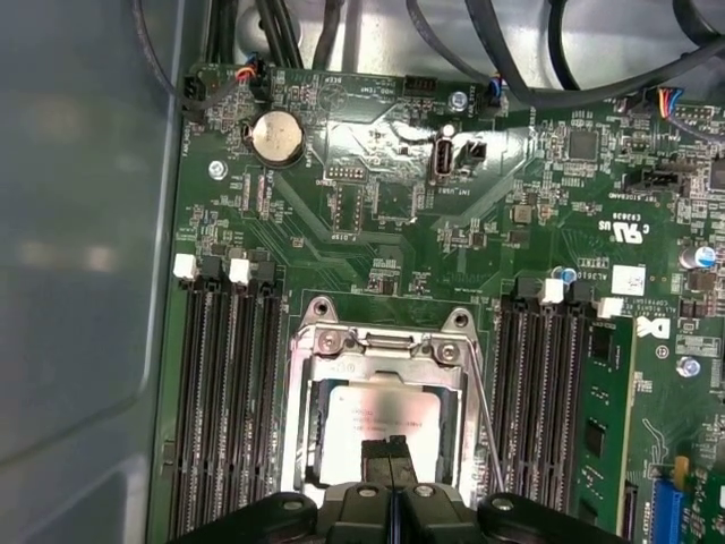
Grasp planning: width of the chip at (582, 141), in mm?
Roughly 12 millimetres.
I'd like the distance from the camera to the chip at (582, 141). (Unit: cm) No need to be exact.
Around 18 centimetres.
